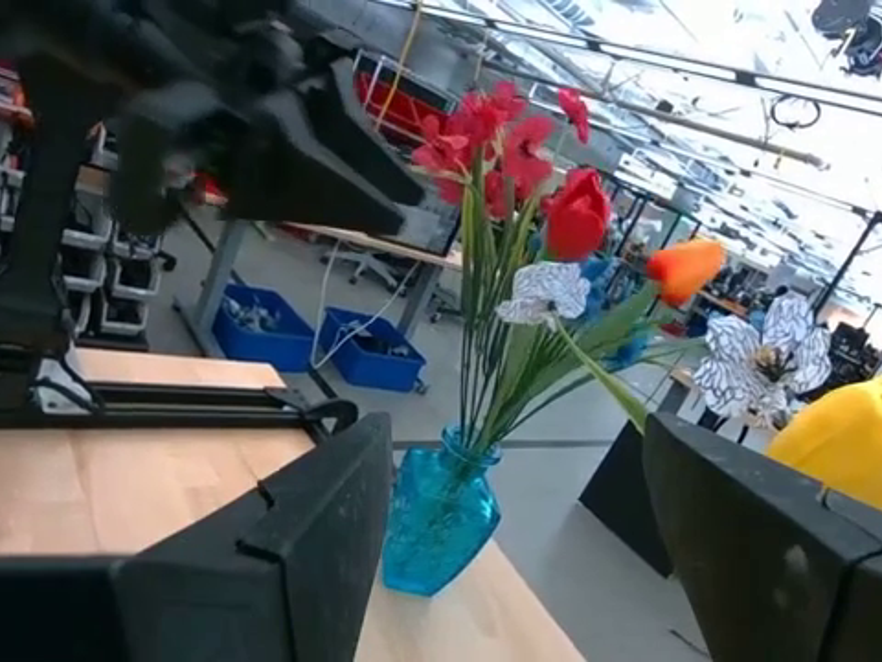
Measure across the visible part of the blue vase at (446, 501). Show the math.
Physical size ≈ 12.7 cm
Edge pixels: (430, 595), (459, 430)
Size in the image = √((459 − 430)² + (595 − 430)²) = 168 px
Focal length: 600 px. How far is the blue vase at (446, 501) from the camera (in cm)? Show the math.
Distance from the camera = focal length × physical size / size in the image = 600 × 12.7 / 168 = 45.4 cm
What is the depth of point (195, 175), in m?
0.230
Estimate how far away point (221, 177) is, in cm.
24.4
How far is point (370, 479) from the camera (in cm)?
8.7
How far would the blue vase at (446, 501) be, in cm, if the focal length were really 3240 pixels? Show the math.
Distance from the camera = focal length × physical size / size in the image = 3240 × 12.7 / 168 = 244.9 cm
